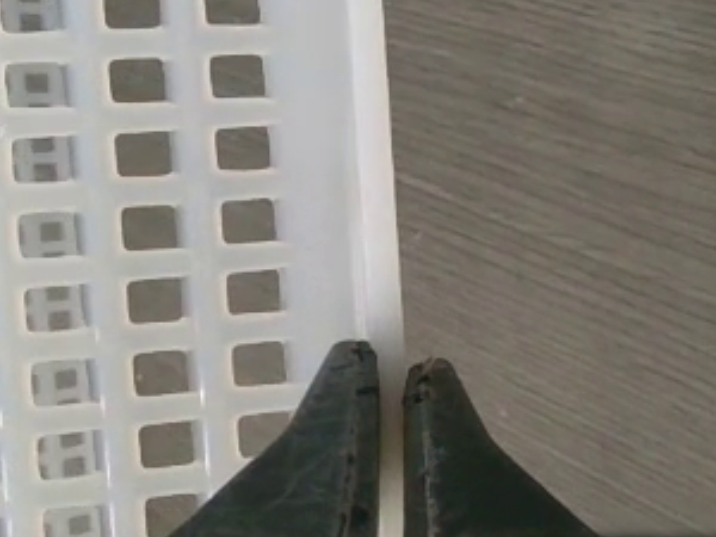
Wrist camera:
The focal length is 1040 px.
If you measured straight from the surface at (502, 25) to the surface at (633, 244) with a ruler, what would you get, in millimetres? roughly 65 millimetres
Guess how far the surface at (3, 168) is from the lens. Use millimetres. Close to 155 millimetres.
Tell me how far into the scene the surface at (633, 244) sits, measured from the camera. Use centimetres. Maybe 24.1 centimetres.
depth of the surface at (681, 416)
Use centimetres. That's 23.8 centimetres.
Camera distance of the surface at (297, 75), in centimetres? Approximately 15.9 centimetres.
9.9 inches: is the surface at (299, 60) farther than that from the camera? no
